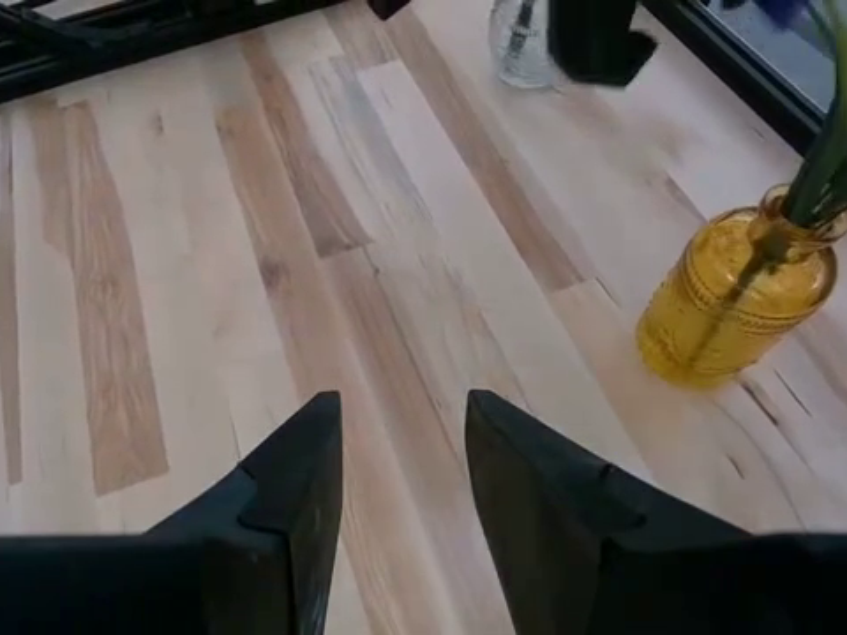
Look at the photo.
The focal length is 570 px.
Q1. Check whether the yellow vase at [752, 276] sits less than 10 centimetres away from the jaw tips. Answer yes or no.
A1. no

